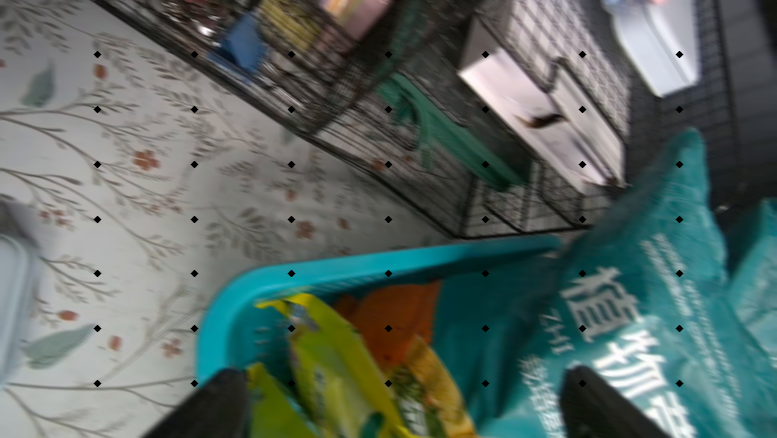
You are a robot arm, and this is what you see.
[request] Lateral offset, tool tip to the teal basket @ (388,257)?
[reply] left 0.007m
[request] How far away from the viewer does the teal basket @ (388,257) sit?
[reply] 0.231m
